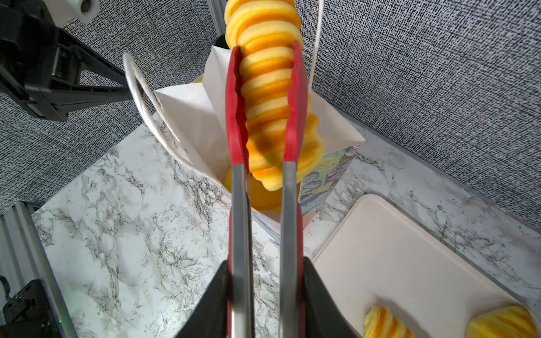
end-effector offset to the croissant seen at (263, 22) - 0cm to the left / 11cm up / 8cm forward
